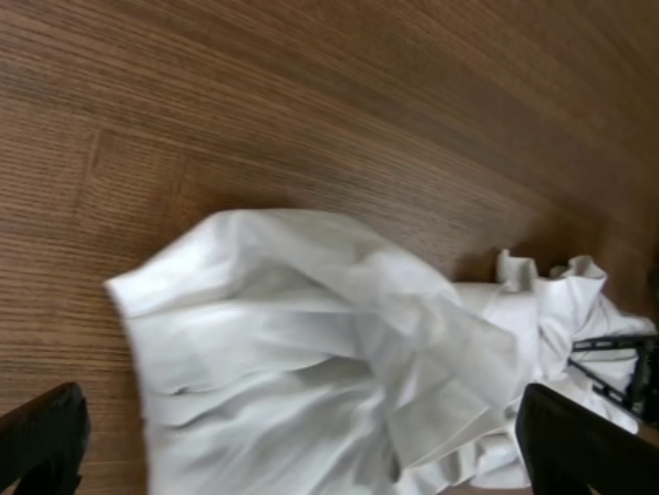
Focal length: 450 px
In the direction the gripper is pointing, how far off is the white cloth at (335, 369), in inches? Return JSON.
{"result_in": 4.6}

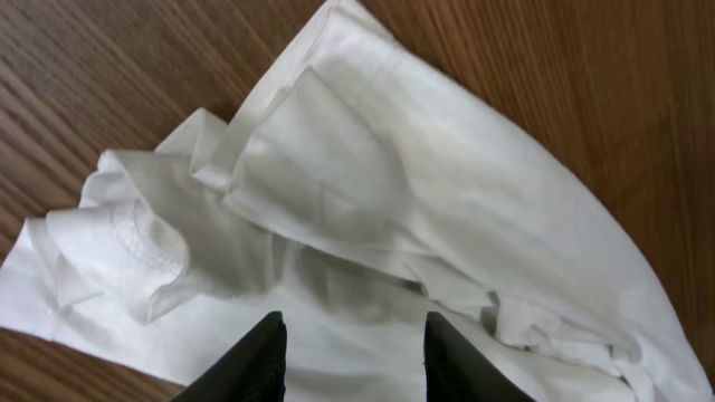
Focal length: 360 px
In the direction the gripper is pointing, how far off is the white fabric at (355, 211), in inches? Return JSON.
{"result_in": 1.8}

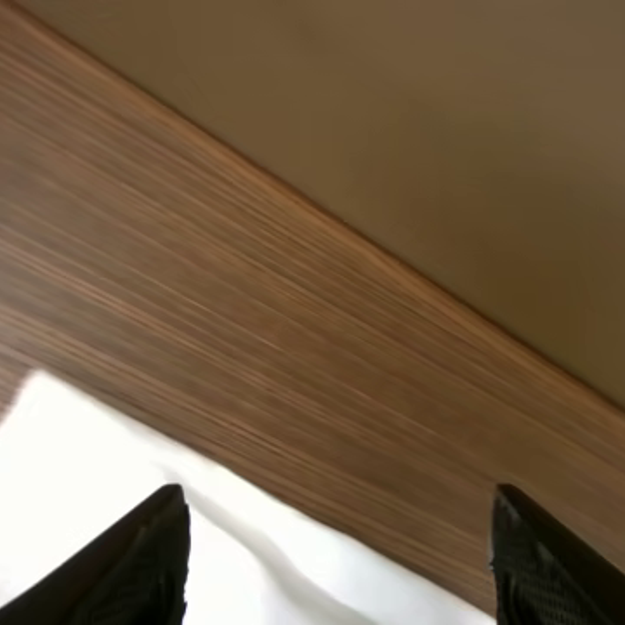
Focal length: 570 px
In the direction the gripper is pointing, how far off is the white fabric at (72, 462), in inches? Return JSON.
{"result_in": 3.6}

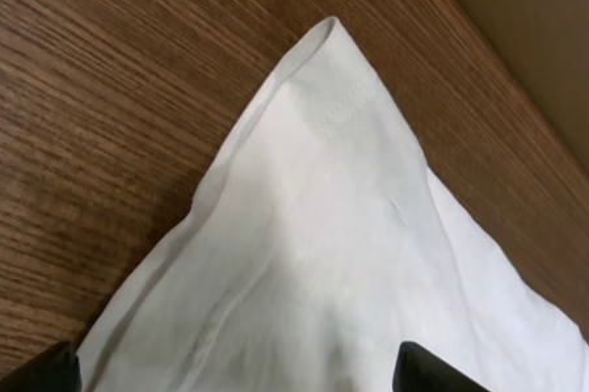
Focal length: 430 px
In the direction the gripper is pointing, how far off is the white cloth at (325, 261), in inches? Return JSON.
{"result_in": 2.2}

